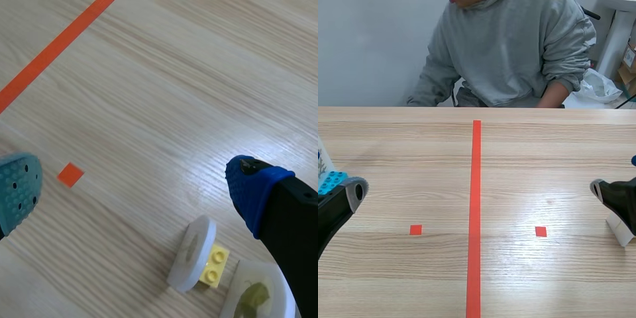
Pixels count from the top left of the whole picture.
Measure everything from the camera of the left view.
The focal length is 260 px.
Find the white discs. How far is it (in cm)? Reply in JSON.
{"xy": [193, 253], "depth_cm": 17.3}
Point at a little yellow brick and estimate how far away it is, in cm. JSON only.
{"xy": [214, 264], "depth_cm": 21.7}
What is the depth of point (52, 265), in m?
0.23
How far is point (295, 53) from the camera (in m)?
0.32
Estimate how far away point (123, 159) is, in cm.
26.4
